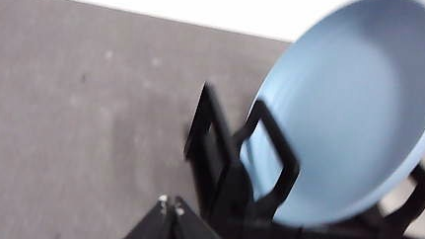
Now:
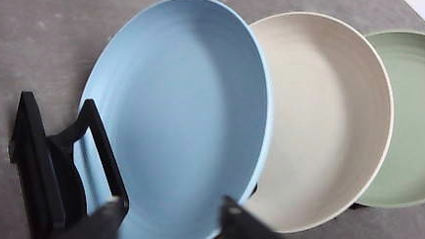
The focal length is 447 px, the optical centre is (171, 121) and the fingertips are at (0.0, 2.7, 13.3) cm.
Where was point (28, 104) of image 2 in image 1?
[211, 93]
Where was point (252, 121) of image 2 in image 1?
out of view
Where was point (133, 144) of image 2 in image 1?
[300, 141]
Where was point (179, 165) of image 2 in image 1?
[350, 148]
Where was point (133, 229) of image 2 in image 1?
[294, 204]
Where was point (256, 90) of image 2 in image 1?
out of view
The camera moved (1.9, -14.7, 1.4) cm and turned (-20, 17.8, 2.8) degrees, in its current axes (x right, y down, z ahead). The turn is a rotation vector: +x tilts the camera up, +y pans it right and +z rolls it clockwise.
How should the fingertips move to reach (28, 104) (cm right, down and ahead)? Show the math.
Match in image 1: (211, 93)
Lens distortion: small
Corrected for the turn = (211, 93) rotated by (20, -17.8, -2.8) degrees = (60, -77)
Disparity in y = -77 − 104 = -181 px
Pixels from centre = -77 − 121 = -198 px
Depth = (focal length × move down − pixels from centre × move ahead) ÷ disparity = (447 × (-14.7) − (-198) × 1.4) ÷ (-181) = (-6570.9 − (-277.2)) ÷ (-181) = -6293.7 ÷ (-181) = 34.8 cm
Right of the camera = (x − centre x) × depth ÷ focal length = (28 − 171) × 34.8 ÷ 447 = -11.1 cm
Down from the camera = (y − centre y) × depth ÷ focal length = (104 − 121) × 34.8 ÷ 447 = -1.3 cm
Offset = (right, down, depth) − fingertips = (-11.1, -1.3, 34.8) − (0.0, 2.7, 13.3) = (-11.1, -4.0, 21.5) cm
Between the fingers? no
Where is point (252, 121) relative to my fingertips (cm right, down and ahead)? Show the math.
Match in image 1: out of view, so can't triangulate
Depth by eye ≈ 30.5 cm
Right of the camera = (x − centre x) × depth ÷ focal length = (252 − 171) × 30.5 ÷ 447 = 5.5 cm
Down from the camera = (y − centre y) × depth ÷ focal length = (121 − 121) × 30.5 ÷ 447 = 0.0 cm
Offset = (right, down, depth) − fingertips = (5.5, 0.0, 30.5) − (0.0, 2.7, 13.3) = (5.5, -2.7, 17.2) cm
Between the fingers? no
